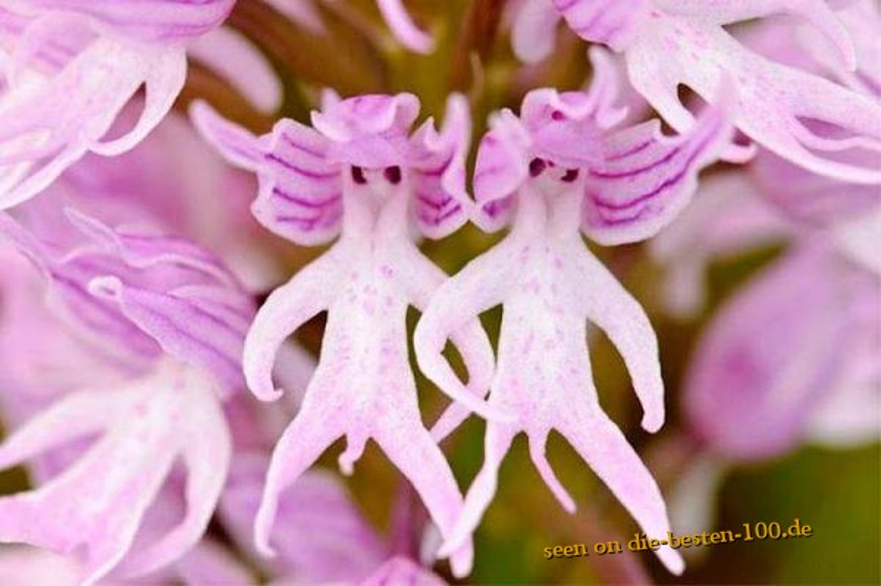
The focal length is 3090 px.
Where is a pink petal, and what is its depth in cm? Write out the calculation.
Position in the image: (768, 357)
Edge pixels: (717, 451), (825, 251)
Apparent span = sqrt((825 - 717)**2 + (451 - 251)**2) = 227 px
True span ~ 1.2 cm
Distance = focal length * true span / apparent span = 3090 * 1.2 / 227 = 16.3 cm
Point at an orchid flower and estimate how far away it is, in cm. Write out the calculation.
Position in the image: (568, 281)
Edge pixels: (560, 501), (595, 52)
Apparent span = sqrt((595 - 560)**2 + (501 - 52)**2) = 450 px
True span ~ 1.8 cm
Distance = focal length * true span / apparent span = 3090 * 1.8 / 450 = 12.4 cm
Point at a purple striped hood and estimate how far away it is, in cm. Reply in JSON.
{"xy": [595, 160], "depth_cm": 12.5}
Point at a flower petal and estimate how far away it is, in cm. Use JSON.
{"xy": [649, 178], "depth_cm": 12.5}
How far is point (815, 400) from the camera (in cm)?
15.8
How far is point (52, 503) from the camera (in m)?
0.133
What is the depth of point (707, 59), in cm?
12.5
